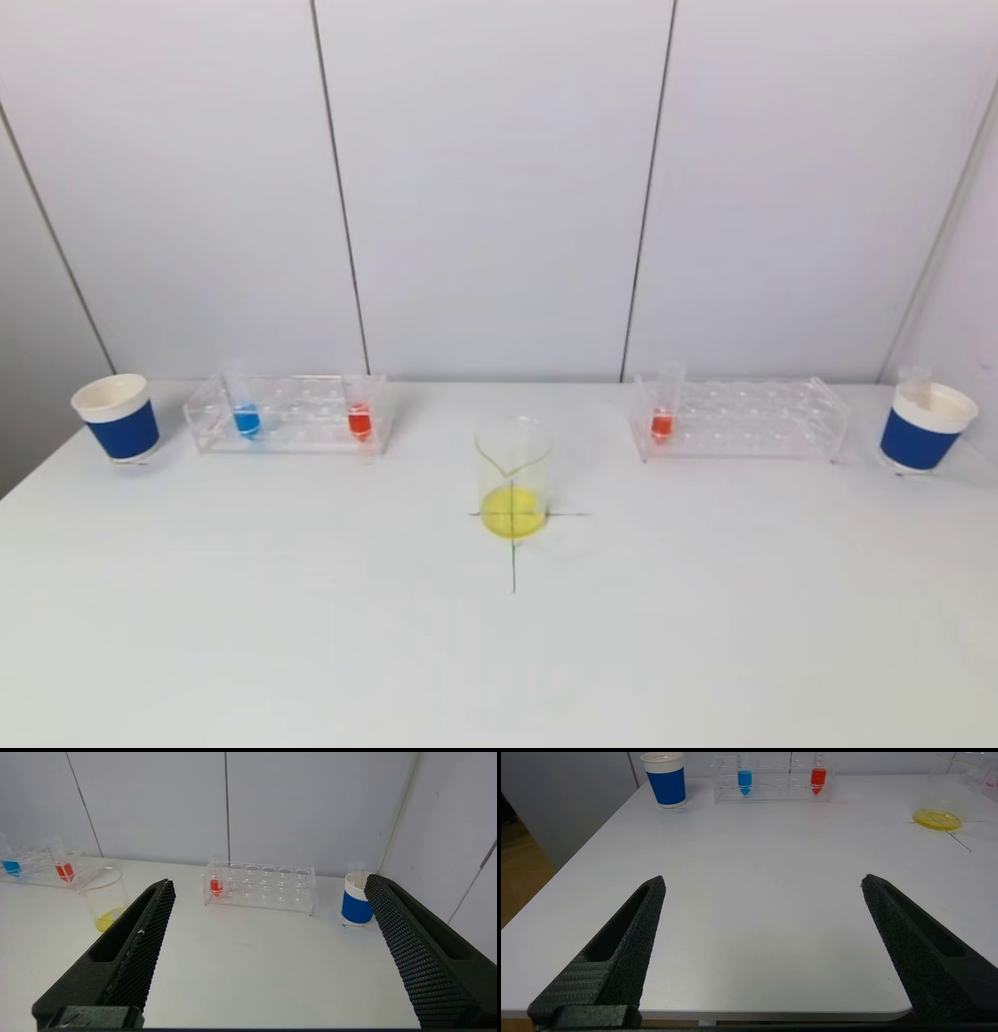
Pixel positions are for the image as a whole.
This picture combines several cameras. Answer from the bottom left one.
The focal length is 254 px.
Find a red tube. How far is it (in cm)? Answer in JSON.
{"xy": [216, 884], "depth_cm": 54.4}
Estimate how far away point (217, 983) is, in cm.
39.4
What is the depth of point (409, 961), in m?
0.090
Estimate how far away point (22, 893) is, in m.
0.592
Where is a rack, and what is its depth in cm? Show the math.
Pixel: (259, 887)
Edge pixels: (202, 880), (315, 891)
Apparent size = sqrt((315 - 202)**2 + (891 - 880)**2) = 114 px
True size ~ 25.4 cm
Depth = focal length * true size / apparent size = 254 * 25.4 / 114 = 56.6 cm
